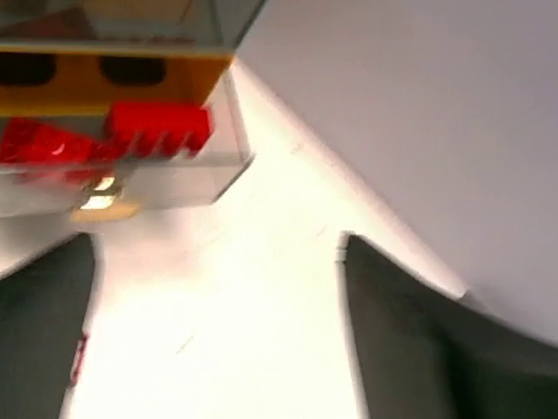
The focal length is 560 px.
The camera is separated from point x=5, y=245 by fifteen inches.
The range from the camera to point x=409, y=80 is seventeen inches.
Measured from the camera, point x=143, y=75 is fifteen inches away.
From the viewpoint of this photo, point x=334, y=385 is eighteen inches away.
Going straight from point x=5, y=245 to point x=527, y=246 covers sixteen inches.
